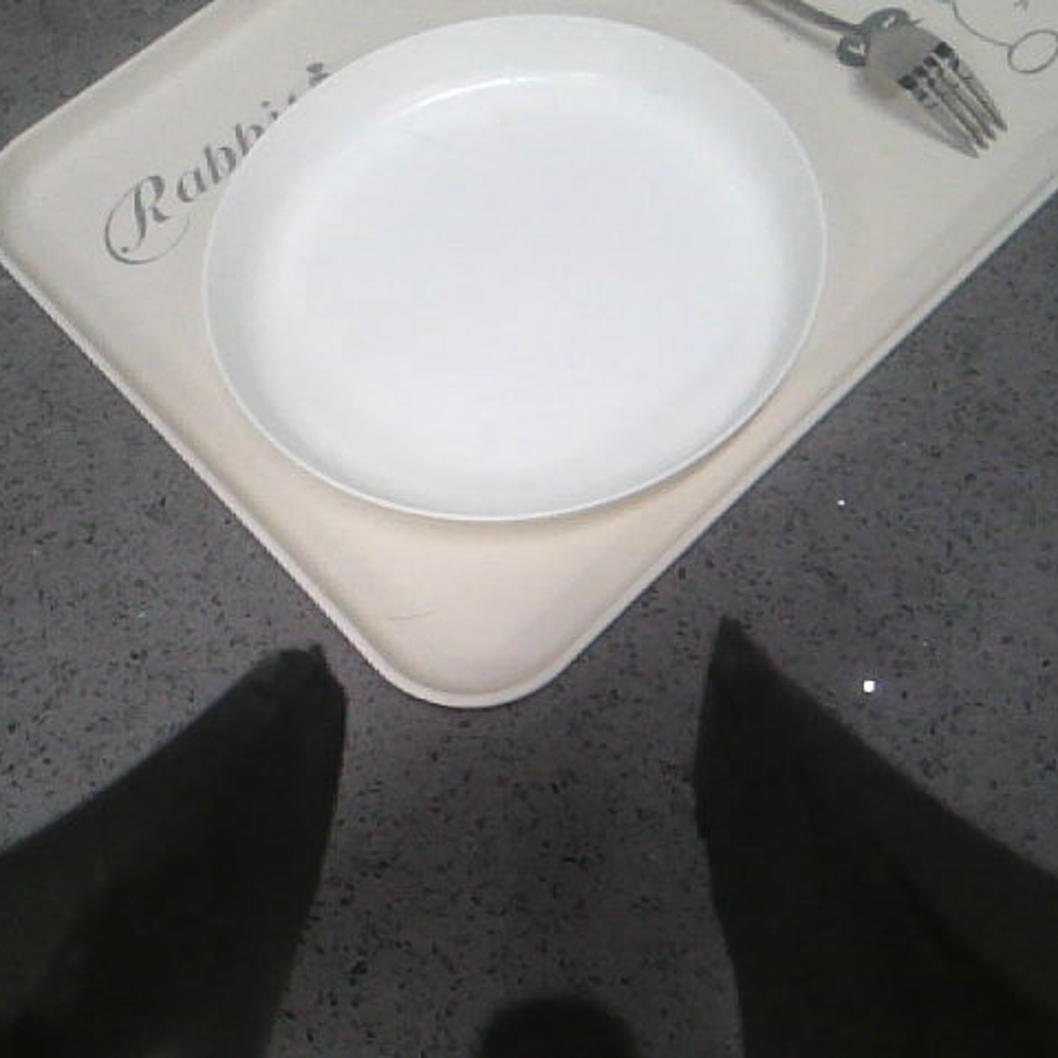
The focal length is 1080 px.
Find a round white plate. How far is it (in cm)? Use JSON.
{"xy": [514, 263], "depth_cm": 34.0}
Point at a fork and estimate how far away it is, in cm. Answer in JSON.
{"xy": [902, 56], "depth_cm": 35.8}
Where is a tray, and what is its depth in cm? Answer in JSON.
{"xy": [93, 208], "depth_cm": 37.3}
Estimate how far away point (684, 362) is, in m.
0.317
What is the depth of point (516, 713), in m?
0.278
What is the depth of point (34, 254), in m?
0.363
